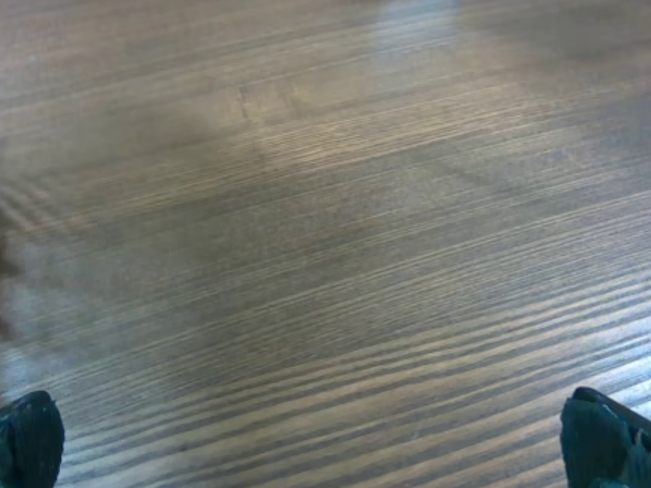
Give me the depth of the spot at <255, 413>.
Options: 73 centimetres | 40 centimetres | 137 centimetres | 21 centimetres
21 centimetres
Need depth of the spot at <491, 66> from the camera.
Options: 37 centimetres | 4 centimetres | 8 centimetres | 18 centimetres
37 centimetres
Quick check: how far is the spot at <255, 413> from the spot at <331, 114>?
Options: 21 centimetres | 37 centimetres
21 centimetres
Given 50 centimetres, is the spot at <144, 457> nearer the camera than that?
Options: No | Yes
Yes
At what distance from the camera does the spot at <576, 439> appear?
Options: 9 centimetres | 18 centimetres
9 centimetres
